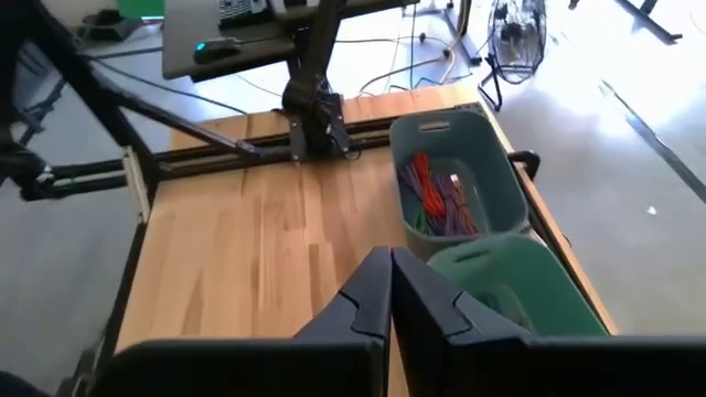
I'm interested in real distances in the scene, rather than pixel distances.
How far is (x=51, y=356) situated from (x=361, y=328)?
74.60 inches

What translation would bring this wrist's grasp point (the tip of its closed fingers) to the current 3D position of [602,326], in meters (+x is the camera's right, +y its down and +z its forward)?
(0.282, 0.135, 0.319)

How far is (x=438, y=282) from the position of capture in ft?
0.27

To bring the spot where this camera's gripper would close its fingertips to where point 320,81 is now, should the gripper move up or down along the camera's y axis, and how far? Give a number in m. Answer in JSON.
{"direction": "up", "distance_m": 0.246}

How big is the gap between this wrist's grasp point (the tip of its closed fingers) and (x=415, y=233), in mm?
425

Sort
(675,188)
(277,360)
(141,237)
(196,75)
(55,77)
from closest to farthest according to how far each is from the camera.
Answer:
(277,360) → (141,237) → (196,75) → (675,188) → (55,77)

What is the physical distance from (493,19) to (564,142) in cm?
84.6

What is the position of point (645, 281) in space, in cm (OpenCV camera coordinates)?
(118.3, 33.8, 146.8)

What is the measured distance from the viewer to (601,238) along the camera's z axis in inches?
63.12

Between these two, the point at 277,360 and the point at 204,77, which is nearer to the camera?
the point at 277,360

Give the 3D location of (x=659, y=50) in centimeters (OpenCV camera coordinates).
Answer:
(206.3, -103.3, 244.9)

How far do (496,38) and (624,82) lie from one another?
3.050ft

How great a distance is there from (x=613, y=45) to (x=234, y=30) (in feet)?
8.87

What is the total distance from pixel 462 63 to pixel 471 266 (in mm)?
2279

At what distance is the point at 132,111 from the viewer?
67.5cm

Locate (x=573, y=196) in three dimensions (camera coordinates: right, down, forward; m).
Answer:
(1.050, -0.015, 1.755)

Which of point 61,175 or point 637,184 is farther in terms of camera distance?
point 637,184

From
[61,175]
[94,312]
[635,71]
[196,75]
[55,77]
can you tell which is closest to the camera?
[61,175]

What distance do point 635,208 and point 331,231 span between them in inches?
66.57

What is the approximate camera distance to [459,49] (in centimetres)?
260.6

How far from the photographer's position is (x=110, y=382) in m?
0.04

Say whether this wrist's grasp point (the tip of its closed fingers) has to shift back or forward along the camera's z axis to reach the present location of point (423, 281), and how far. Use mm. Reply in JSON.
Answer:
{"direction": "back", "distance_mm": 29}

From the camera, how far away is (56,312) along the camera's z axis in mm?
1509

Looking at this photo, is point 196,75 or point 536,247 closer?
point 536,247

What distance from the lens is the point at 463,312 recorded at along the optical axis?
66 mm

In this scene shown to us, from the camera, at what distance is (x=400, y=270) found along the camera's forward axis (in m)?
0.09

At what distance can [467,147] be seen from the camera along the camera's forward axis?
2.366 ft
